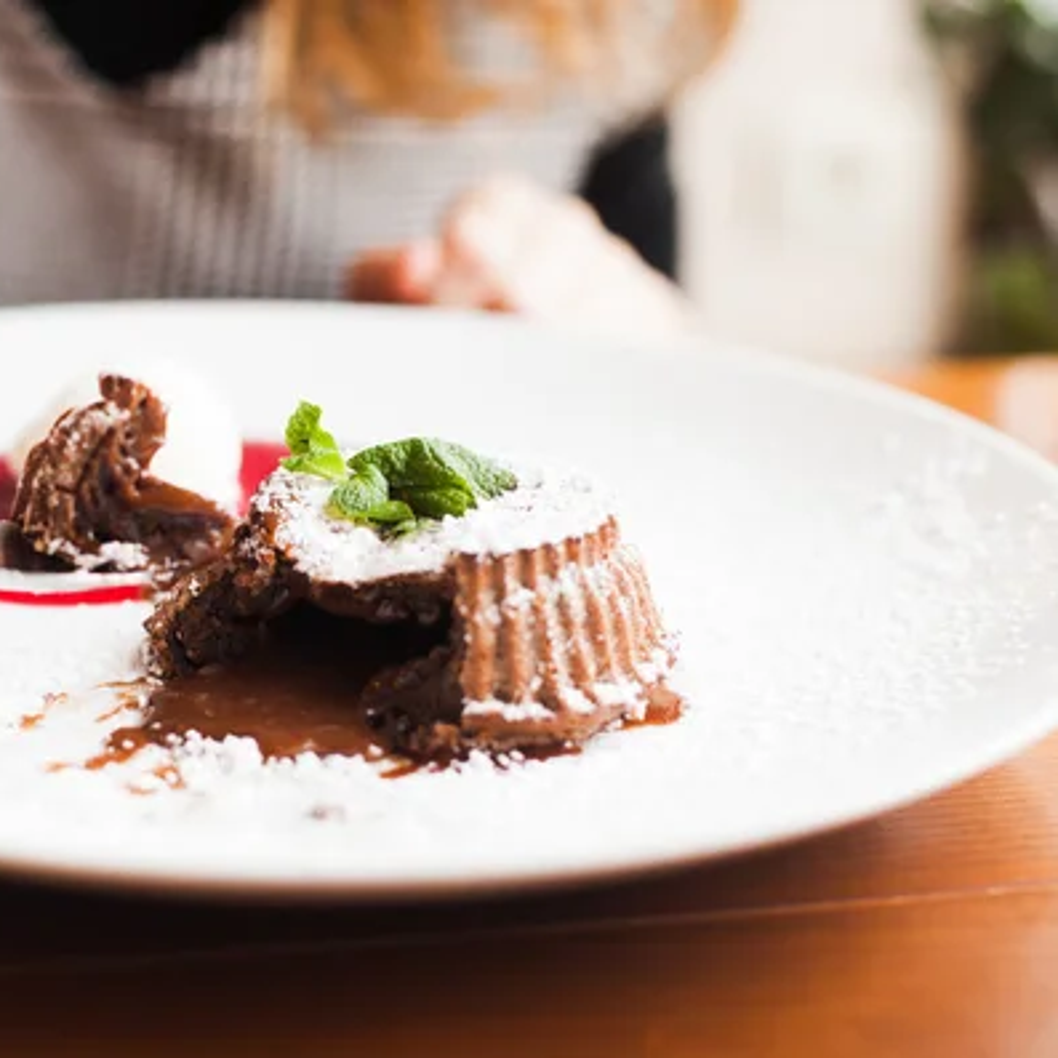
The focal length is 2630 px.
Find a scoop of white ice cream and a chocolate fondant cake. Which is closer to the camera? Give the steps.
Scoop of white ice cream: at (185, 430), depth ≈ 49.6 cm
Chocolate fondant cake: at (457, 584), depth ≈ 39.4 cm
Comparison: 39.4 < 49.6
Closer to the camera: chocolate fondant cake
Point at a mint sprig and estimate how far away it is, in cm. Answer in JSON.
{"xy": [395, 475], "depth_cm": 40.8}
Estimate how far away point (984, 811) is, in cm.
38.1
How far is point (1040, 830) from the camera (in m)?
0.376
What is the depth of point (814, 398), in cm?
51.7
